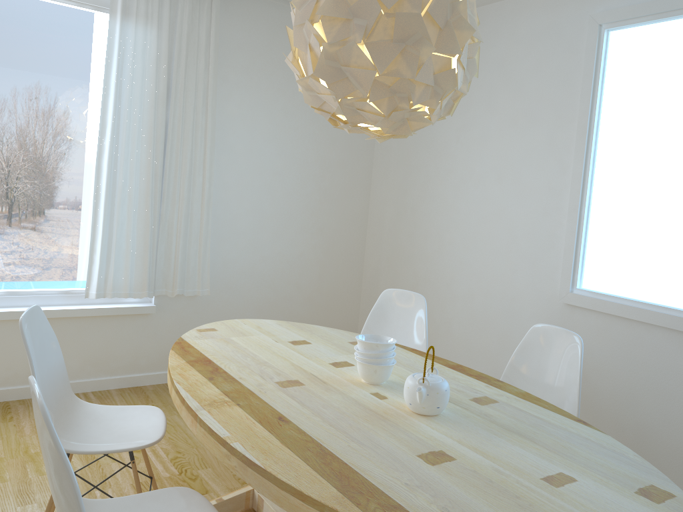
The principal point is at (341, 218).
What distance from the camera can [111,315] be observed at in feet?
12.2

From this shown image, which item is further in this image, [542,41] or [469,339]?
[469,339]

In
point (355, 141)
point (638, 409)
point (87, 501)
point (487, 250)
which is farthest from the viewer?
point (355, 141)

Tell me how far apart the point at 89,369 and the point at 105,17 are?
220cm

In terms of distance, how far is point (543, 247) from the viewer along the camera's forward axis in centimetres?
343

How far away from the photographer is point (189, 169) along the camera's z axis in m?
3.88

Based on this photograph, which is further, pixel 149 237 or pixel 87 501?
pixel 149 237

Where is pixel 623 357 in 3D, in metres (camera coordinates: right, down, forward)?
(1.43, 0.71, 3.00)

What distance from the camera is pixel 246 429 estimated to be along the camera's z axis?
64.5 inches

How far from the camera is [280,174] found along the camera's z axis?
4.35m

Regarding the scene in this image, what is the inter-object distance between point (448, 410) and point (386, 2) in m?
1.28

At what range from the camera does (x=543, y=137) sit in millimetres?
3462

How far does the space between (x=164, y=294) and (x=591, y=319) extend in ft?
8.49

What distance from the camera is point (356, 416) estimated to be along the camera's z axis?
1.80 meters

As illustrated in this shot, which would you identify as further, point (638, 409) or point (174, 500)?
point (638, 409)

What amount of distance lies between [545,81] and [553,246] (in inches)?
38.3

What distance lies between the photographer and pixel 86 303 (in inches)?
147

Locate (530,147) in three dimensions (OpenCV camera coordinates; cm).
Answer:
(113, -43, 354)

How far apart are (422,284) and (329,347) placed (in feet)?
5.97

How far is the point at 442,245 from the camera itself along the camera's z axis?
4116mm

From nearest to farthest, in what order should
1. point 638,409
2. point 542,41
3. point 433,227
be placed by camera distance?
point 638,409 → point 542,41 → point 433,227

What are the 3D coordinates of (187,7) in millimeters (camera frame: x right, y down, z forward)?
(-991, -1360, 3788)

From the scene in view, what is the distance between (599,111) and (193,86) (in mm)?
2469
